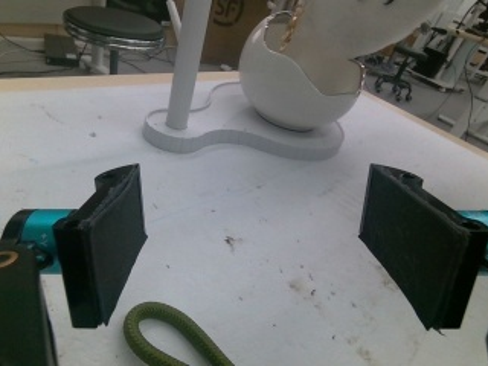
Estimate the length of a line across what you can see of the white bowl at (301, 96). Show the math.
Physical size: about 12.3 cm
Opposite edges: (246, 46), (344, 113)
Apparent size = sqrt((344 - 246)^2 + (113 - 46)^2) = 119 px
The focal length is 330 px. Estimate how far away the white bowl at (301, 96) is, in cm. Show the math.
Distance from the camera = focal length * physical size / apparent size = 330 * 12.3 / 119 = 34.1 cm
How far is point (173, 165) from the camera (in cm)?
28.3
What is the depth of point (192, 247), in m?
0.214
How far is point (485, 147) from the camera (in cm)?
272.4
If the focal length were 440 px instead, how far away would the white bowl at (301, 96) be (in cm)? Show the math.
Distance from the camera = focal length * physical size / apparent size = 440 * 12.3 / 119 = 45.5 cm
